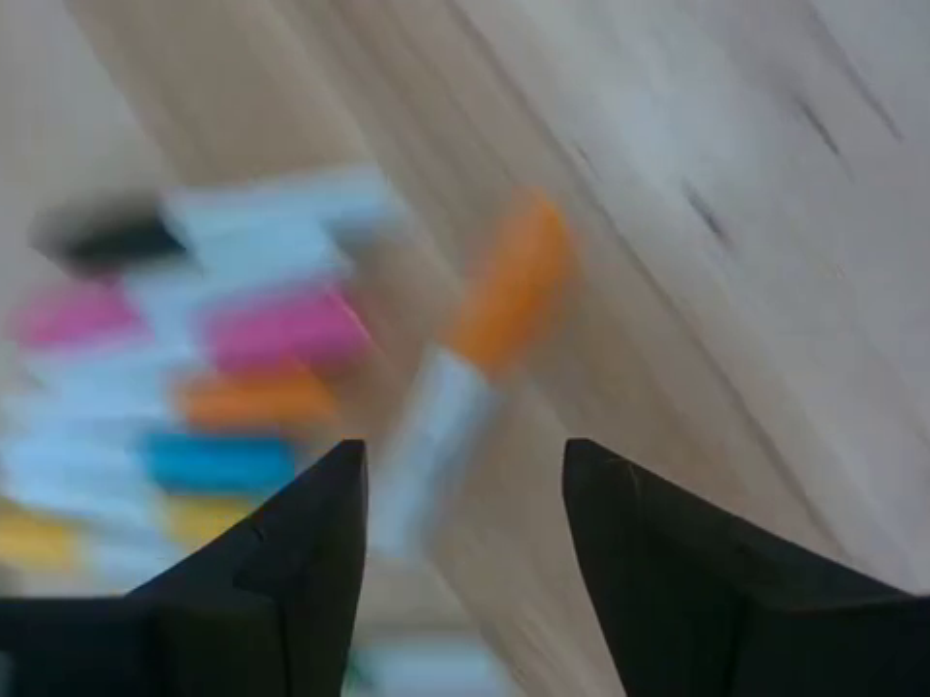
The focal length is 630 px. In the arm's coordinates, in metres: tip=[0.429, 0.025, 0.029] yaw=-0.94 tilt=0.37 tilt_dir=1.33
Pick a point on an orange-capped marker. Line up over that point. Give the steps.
Orange-capped marker: at (475, 359)
Spot straight below the gripper: (489, 418)
Offset right in the image ≈ -0.002 m
Offset up in the image ≈ 0.014 m
Image right, in the arm's axes = (cos(yaw), sin(yaw)) = (cos(-0.94), sin(-0.94)) = (0.590, -0.808)
Image up, in the arm's axes = (-sin(yaw), cos(yaw)) = (0.808, 0.590)
Move = offset right · image right + offset up · image up = -0.002 · (0.590, -0.808) + 0.014 · (0.808, 0.590) = (0.010, 0.010) m
Goal = tip + move = (0.429, 0.025) + (0.010, 0.010) = (0.439, 0.035) m
Length of the move = √(0.010² + 0.010²) = 0.014 m
Lined up before moving (within 0.02 m)? 0.014 < 0.02, so yes
